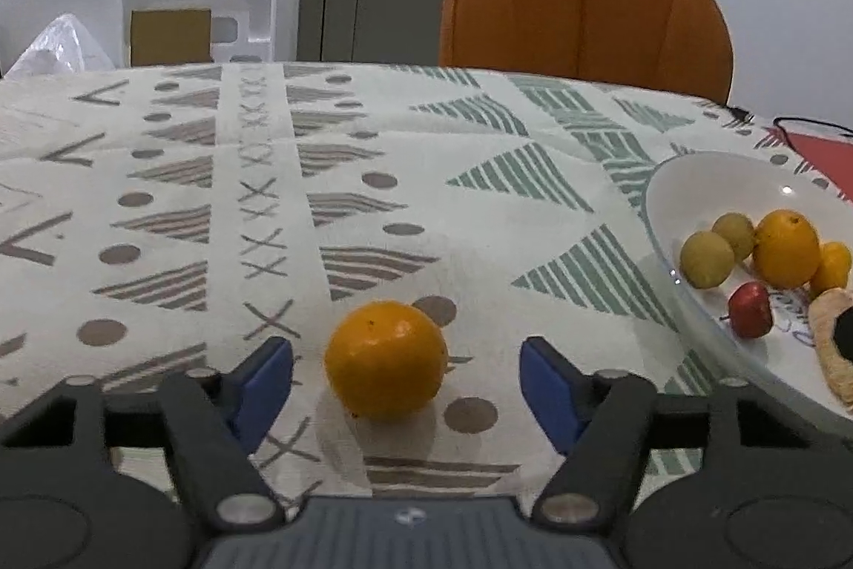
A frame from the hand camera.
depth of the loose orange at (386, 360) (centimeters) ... 15.8
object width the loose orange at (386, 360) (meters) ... 0.039
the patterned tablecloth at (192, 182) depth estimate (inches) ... 10.5
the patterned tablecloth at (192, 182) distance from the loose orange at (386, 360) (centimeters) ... 16.1
